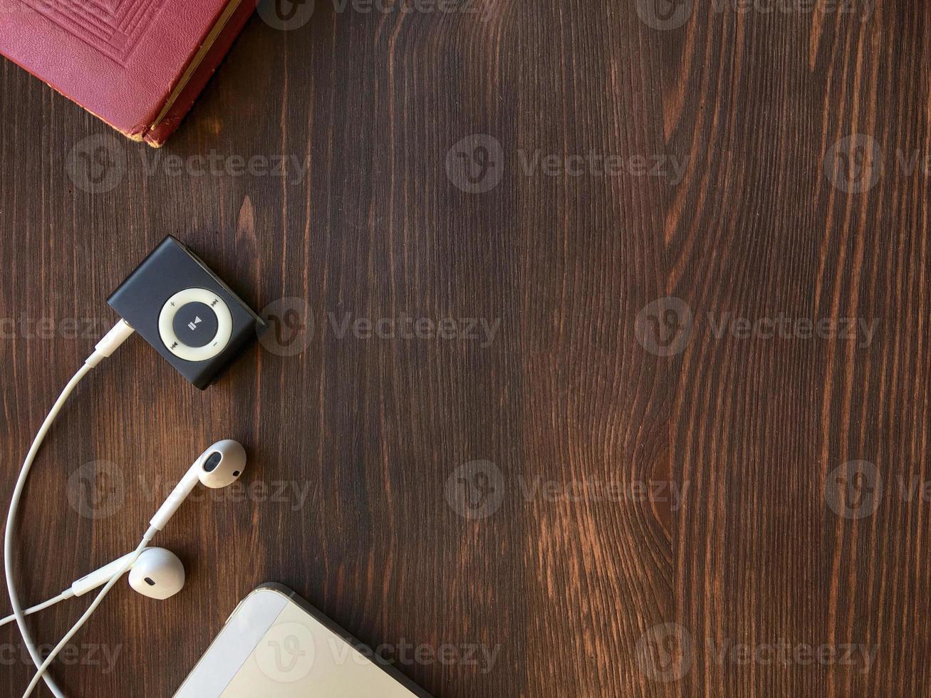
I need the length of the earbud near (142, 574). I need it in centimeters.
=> About 3.5 cm
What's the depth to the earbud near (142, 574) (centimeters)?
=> About 27.0 cm
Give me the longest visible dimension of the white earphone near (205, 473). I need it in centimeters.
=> About 3.7 cm
